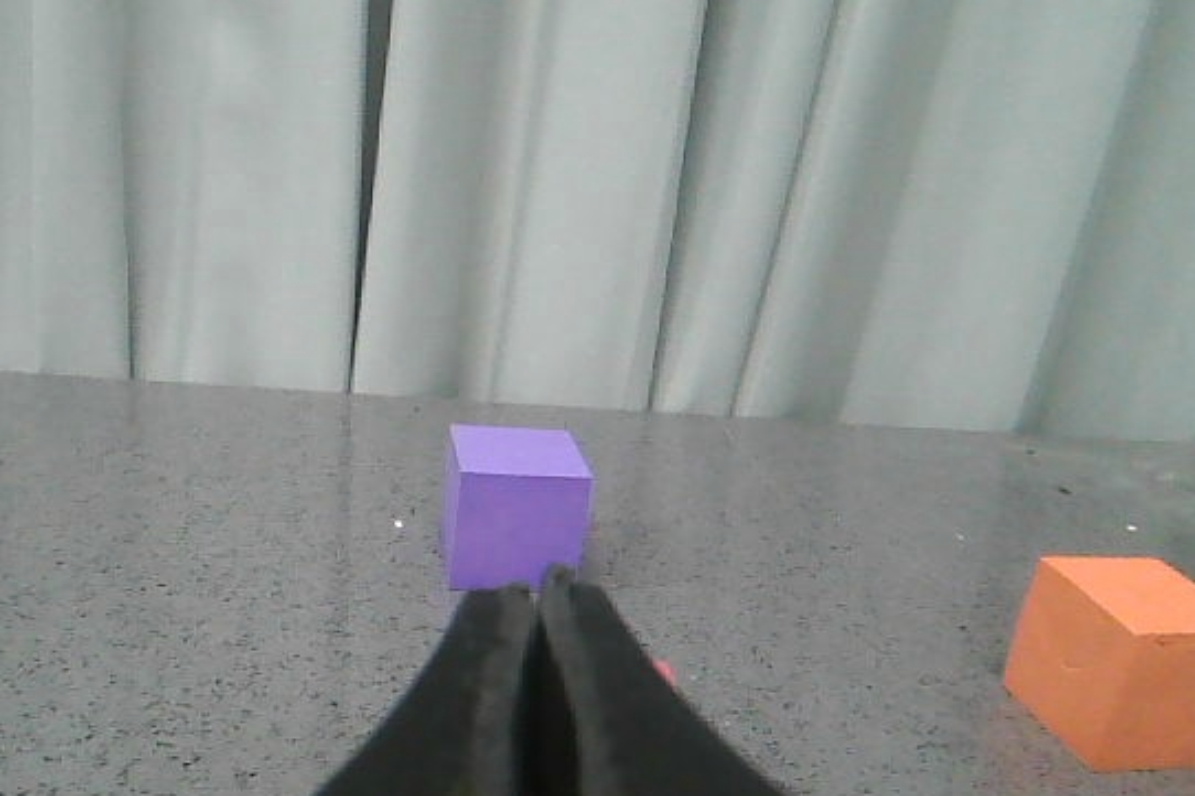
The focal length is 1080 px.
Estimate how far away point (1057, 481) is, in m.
0.726
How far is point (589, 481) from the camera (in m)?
0.489
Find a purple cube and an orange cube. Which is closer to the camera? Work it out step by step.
Purple cube: at (517, 510), depth ≈ 48.9 cm
Orange cube: at (1125, 649), depth ≈ 40.4 cm
Depths: 40.4 < 48.9
Answer: orange cube
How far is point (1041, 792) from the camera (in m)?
0.406
